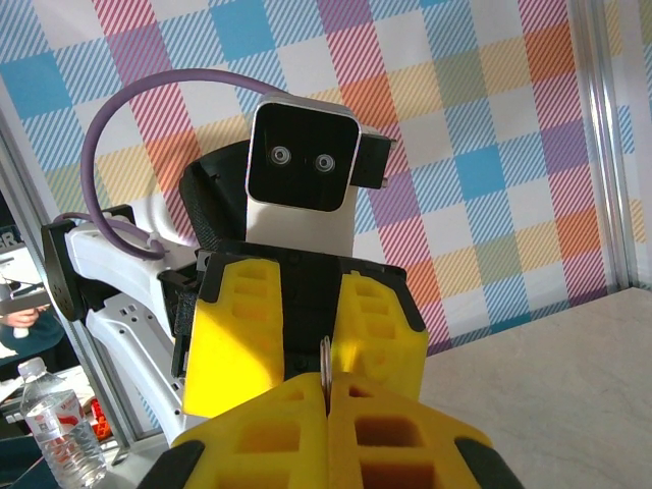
The estimated depth of the surface at [595, 221] from the camera is 80.2 cm.
From the viewpoint, the surface at [618, 440] is farther than the surface at [359, 276] by approximately 29.7 cm.
In this image, the depth of the surface at [246, 123] is roughly 69.2 cm.
Of the surface at [499, 418] and the surface at [55, 76], the one farther from the camera is the surface at [55, 76].
Relative to the camera, the surface at [448, 199] sits at a depth of 75.5 cm.
